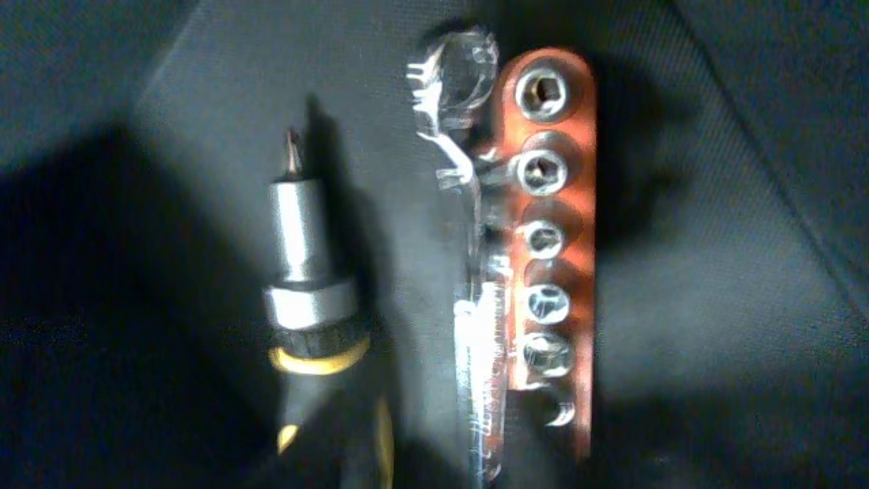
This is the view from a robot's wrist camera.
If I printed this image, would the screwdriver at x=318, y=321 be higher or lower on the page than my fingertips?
Higher
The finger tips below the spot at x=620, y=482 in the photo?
No
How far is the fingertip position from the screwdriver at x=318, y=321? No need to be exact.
About 35 millimeters
